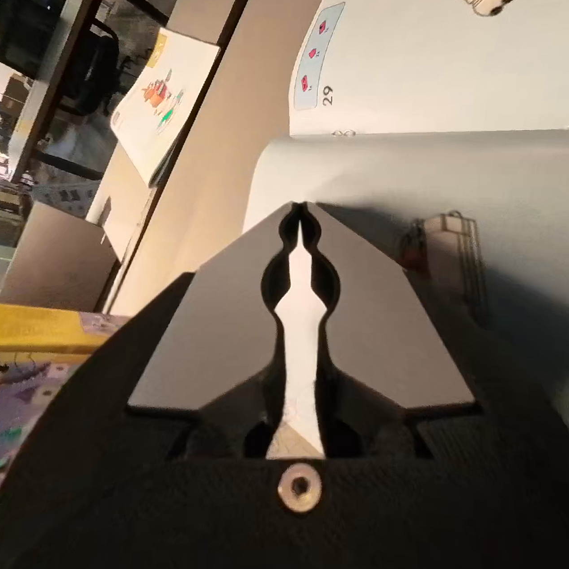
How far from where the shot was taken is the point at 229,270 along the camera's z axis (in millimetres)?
98

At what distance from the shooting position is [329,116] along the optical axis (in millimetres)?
160

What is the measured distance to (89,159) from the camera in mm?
3707

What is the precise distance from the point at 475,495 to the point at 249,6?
0.311m

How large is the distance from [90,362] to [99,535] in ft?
0.111

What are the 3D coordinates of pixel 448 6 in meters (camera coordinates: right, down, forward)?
(0.062, -0.106, 0.120)

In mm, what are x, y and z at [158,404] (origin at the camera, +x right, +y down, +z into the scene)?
(-22, 20, 69)

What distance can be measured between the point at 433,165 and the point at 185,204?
190mm

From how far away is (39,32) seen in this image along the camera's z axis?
7.374 feet

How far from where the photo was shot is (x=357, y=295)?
0.293 feet

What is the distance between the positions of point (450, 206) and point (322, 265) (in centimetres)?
4.3

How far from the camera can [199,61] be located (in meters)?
0.285

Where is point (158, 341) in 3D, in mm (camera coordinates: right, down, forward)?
(-26, 11, 80)

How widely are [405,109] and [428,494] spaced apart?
5.09 inches

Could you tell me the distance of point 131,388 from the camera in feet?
0.235

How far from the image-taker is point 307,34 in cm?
17.4

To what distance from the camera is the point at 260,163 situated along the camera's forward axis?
7.23 inches
